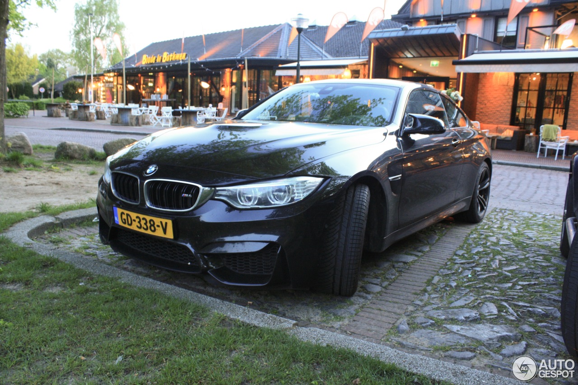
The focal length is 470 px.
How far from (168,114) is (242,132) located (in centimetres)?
2348

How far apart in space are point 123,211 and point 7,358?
1132 mm

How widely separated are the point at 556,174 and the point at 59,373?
41.8ft

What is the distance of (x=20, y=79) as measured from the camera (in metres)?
64.3

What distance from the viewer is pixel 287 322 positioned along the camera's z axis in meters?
2.69

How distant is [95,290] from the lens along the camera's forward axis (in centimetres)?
306

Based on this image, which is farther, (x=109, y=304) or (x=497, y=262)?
(x=497, y=262)

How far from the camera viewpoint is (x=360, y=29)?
32.8 meters

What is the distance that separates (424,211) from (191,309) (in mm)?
2228

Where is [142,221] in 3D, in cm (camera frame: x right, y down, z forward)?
(-93, 18, 300)

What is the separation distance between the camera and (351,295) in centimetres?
313

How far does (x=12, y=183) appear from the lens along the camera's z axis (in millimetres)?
6770

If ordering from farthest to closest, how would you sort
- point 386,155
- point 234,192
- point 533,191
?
point 533,191, point 386,155, point 234,192

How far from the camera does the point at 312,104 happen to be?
4.23 meters

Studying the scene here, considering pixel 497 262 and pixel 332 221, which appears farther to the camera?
pixel 497 262

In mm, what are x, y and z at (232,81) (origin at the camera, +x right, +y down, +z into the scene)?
(-3905, -7655, 32625)

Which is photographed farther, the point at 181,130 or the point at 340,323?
the point at 181,130

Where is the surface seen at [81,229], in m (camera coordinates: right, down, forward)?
(-2.05, 0.36, 4.66)

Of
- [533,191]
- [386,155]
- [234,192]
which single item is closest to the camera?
[234,192]

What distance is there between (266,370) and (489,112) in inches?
813

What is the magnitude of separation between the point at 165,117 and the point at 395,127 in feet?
76.5

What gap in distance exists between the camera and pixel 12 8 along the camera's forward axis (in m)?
15.8

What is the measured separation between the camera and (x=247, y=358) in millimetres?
2324
